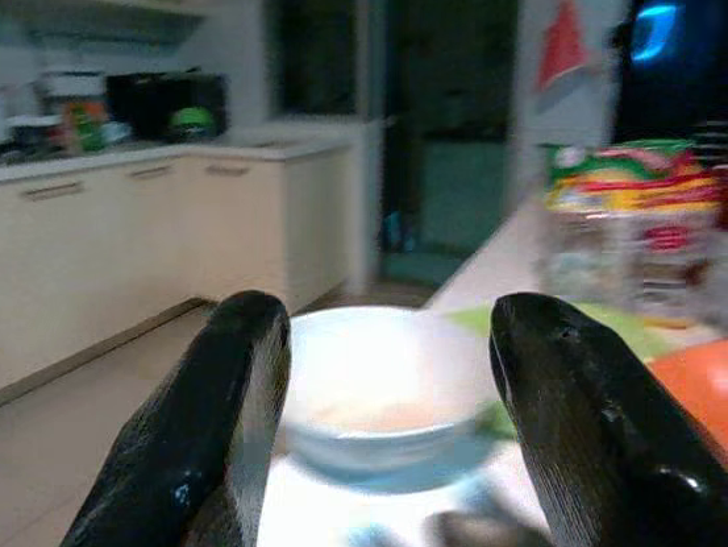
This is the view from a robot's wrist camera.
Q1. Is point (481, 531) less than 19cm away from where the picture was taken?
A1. no

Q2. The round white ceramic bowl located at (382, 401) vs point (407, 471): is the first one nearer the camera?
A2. no

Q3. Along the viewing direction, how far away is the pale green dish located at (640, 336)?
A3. 48.4cm

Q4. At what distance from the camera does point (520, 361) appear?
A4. 8.8cm

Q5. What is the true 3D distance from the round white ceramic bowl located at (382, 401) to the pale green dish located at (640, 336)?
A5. 25.2cm

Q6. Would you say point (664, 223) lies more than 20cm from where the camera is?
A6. yes

